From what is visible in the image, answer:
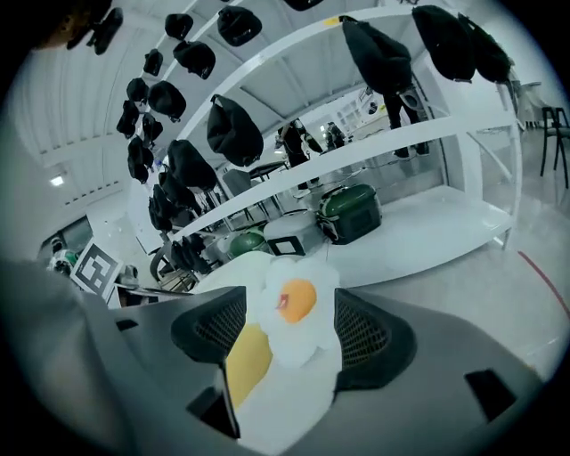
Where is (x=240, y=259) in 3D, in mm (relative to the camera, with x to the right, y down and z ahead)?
(-241, 188, 689)

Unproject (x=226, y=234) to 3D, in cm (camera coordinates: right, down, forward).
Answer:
(-56.0, 9.9, 123.0)

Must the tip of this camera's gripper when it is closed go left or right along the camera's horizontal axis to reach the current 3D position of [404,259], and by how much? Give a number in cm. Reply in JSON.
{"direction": "right", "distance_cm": 47.6}

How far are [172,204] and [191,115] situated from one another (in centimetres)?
48.8

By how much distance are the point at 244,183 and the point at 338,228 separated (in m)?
1.52

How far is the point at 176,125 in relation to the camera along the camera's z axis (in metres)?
0.46

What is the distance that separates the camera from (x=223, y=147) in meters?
0.34

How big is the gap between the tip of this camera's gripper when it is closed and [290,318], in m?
0.28

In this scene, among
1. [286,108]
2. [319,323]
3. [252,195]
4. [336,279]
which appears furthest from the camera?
[286,108]

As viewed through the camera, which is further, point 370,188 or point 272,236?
point 272,236

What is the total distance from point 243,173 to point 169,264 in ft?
4.92

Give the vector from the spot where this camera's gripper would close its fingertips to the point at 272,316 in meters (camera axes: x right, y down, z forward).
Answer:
(-0.034, 0.229, 0.260)

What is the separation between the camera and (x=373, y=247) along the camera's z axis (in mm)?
571

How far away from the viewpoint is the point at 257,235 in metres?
0.86

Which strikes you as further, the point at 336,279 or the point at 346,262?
the point at 346,262

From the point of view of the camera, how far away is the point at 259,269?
1.966 ft

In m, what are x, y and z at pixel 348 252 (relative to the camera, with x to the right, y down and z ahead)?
(0.313, 0.140, 0.628)

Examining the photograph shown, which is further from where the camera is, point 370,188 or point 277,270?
point 370,188

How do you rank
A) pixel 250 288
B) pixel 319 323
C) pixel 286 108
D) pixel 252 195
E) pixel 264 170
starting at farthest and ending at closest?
pixel 264 170 → pixel 286 108 → pixel 250 288 → pixel 252 195 → pixel 319 323

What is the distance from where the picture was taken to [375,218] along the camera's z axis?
0.65 metres

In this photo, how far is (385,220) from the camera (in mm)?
688

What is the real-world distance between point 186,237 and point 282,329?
782 mm

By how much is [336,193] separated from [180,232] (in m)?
0.98

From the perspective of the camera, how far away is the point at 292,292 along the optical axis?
1.189 ft

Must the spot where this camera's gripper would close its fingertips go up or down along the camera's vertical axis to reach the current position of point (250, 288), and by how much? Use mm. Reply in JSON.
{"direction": "down", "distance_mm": 227}

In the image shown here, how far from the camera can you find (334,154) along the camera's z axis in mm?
327

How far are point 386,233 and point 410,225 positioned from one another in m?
0.14
